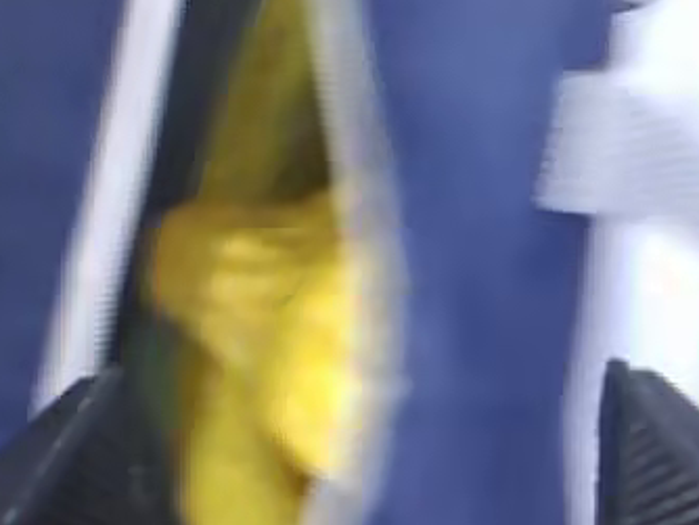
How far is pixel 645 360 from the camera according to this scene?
11.67 inches

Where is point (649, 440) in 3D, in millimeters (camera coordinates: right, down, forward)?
(29, 17, 101)

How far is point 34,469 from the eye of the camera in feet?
0.312

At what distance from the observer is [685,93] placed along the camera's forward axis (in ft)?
1.037

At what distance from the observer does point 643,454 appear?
0.336 feet

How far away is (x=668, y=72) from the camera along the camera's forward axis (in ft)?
1.047

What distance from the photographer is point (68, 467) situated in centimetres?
9.8

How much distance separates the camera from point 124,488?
0.118m

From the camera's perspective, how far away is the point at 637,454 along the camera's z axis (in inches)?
4.09
